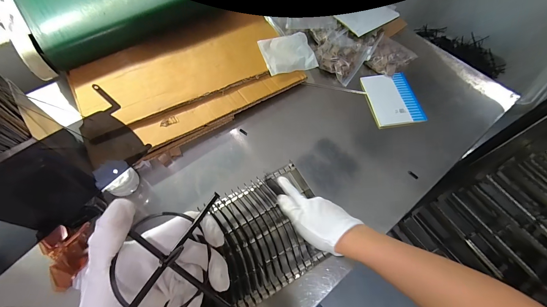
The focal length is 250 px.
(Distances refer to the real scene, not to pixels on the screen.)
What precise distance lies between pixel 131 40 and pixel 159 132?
34.8 cm

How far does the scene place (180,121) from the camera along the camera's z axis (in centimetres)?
61.9

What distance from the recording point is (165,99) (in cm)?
63.9

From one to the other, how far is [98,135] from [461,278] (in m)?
0.714

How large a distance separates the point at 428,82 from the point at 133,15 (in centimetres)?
86.8

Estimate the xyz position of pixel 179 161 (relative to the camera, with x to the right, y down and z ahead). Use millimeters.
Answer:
(-224, 19, 602)

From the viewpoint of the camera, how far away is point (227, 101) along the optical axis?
652 millimetres

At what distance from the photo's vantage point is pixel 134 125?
59.4 cm

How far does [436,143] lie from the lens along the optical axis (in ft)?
2.105

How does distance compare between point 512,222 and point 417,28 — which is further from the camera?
point 417,28

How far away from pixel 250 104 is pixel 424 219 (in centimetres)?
83.2

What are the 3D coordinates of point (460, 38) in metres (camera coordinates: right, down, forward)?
(1.365, -0.846, 1.851)

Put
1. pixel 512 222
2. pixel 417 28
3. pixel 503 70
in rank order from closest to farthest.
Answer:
pixel 512 222 < pixel 503 70 < pixel 417 28

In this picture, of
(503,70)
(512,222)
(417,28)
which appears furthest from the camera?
(417,28)

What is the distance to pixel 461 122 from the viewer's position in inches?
26.16

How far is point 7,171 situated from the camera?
42.6cm

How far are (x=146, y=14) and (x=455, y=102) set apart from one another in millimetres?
902

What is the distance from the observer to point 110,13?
0.674 meters

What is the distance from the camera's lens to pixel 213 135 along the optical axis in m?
0.650

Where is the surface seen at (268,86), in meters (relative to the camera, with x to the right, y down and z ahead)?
(-0.013, -0.180, 0.678)

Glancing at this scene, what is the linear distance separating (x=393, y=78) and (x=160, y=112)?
2.110 feet

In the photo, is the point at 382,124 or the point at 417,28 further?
the point at 417,28

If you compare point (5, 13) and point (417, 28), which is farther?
point (417, 28)
